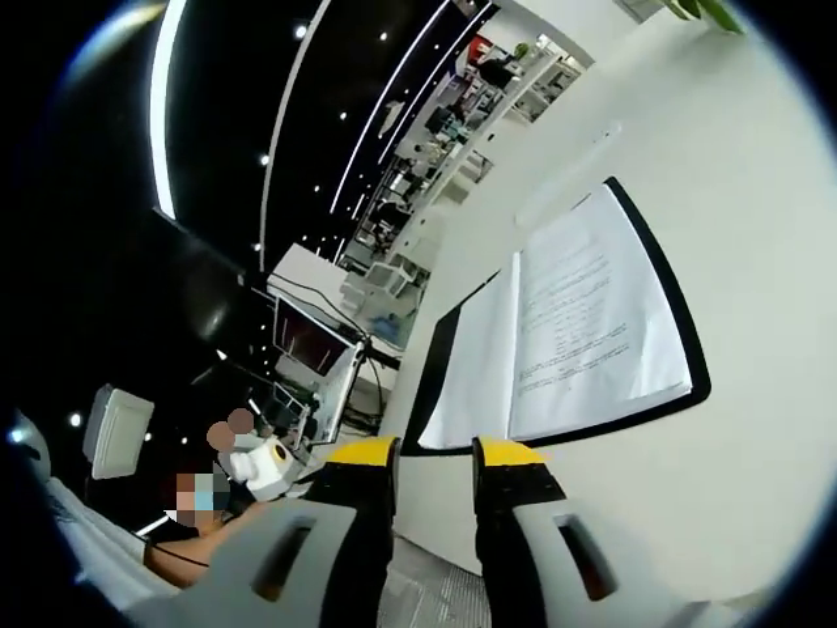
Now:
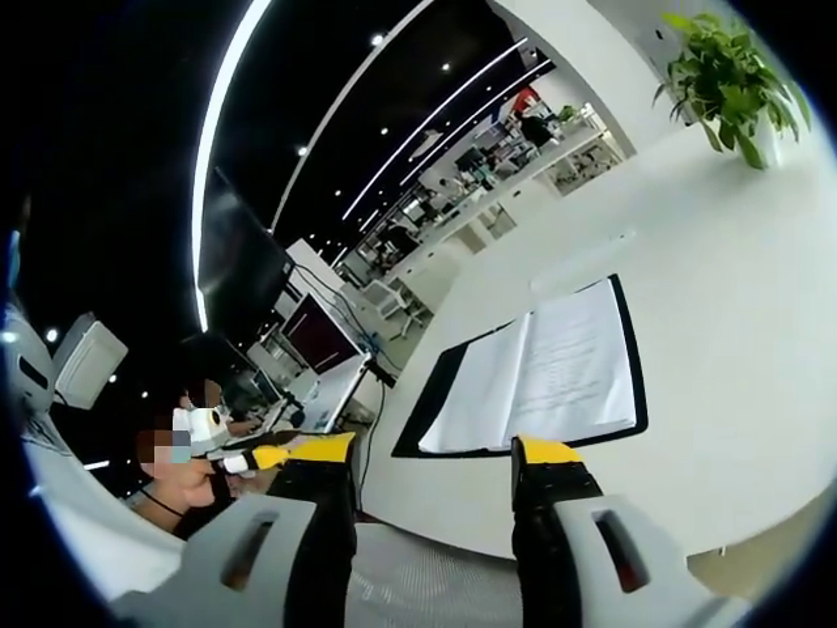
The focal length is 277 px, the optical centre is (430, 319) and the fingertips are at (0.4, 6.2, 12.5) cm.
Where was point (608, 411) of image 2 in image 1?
[647, 374]
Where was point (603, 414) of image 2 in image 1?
[640, 380]
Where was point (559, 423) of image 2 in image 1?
[575, 400]
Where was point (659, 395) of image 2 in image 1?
[716, 333]
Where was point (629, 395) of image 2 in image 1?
[675, 343]
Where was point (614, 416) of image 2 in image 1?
[657, 381]
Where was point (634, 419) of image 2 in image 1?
[690, 381]
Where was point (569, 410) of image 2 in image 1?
[588, 378]
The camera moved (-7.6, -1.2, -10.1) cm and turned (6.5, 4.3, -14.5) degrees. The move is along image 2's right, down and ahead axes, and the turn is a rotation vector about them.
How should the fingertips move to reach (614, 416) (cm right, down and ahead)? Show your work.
In image 1: (657, 381)
Lens distortion: significant, but it mostly cancels in the depth
Without the rotation = (657, 381) rotated by (-6.5, -4.3, 14.5) degrees = (607, 463)
Shift in y = 463 − 416 = 47 px
Pixels from centre = 463 − 319 = 144 px
Depth = (focal length × move down − pixels from centre × move ahead) ÷ shift = (277 × (-1.2) − 144 × (-10.1)) ÷ 47 = (-332.4 − (-1454.4)) ÷ 47 = 1122 ÷ 47 = 23.9 cm
Right of the camera ≈ 20.0 cm
Down from the camera ≈ 10.5 cm
From the fingertips = (right, down, depth) − fingertips = (20.0, 10.5, 23.9) − (0.4, 6.2, 12.5) = (19.6, 4.3, 11.4) cm
Between the fingers? no
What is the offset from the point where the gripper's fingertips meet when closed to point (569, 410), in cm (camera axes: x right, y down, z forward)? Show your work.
In image 1: (588, 378)
Lens distortion: too large to triangulate
Depth by eye ≈ 30.5 cm
Right of the camera ≈ 17.6 cm
Down from the camera ≈ 11.4 cm
From the fingertips = (right, down, depth) − fingertips = (17.6, 11.4, 30.5) − (0.4, 6.2, 12.5) = (17.2, 5.2, 18.0) cm
Between the fingers? no
